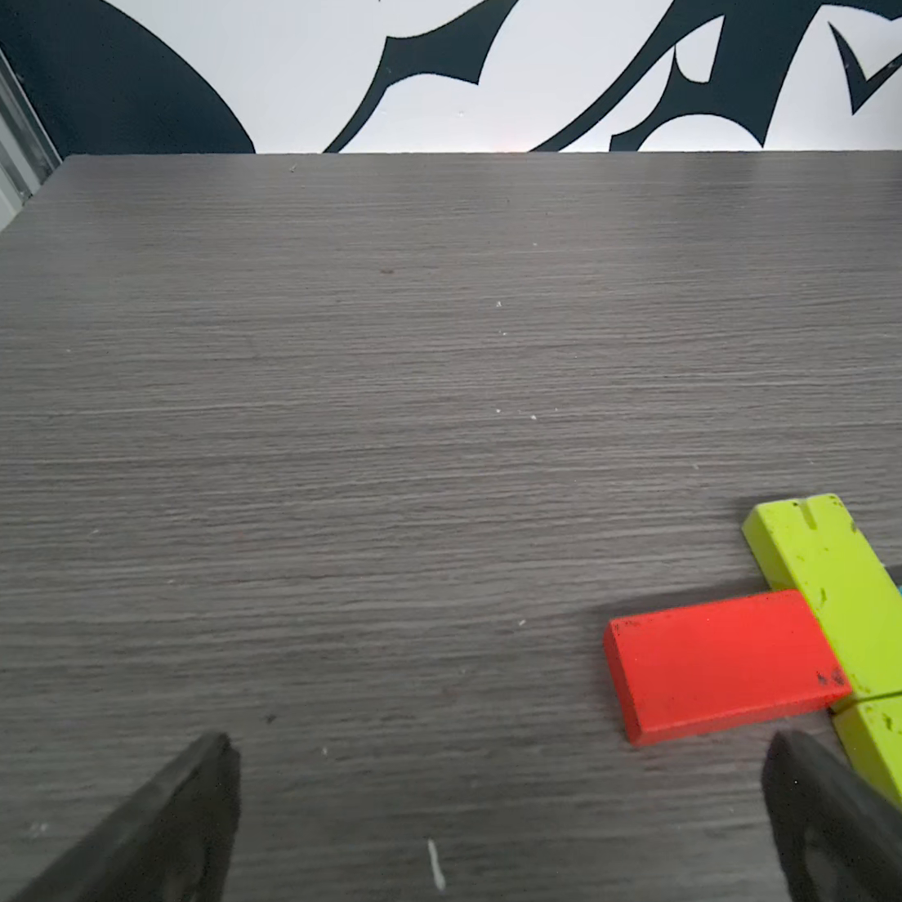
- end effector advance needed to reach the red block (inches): 2
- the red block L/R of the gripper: right
